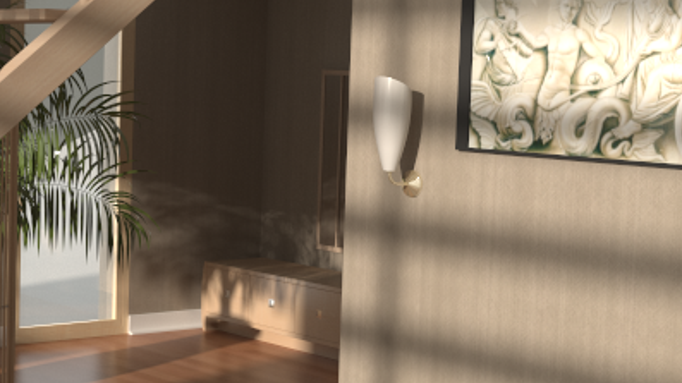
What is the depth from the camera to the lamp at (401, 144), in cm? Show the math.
Edge pixels: (398, 80), (395, 185)
Actual size across the line of sight ≈ 30.5 cm
Apparent size = √((398 - 395)² + (185 - 80)²) = 105 px
Focal length ≈ 1520 px
Distance = focal length · actual size / apparent size = 1520 · 30.5 / 105 = 441.5 cm
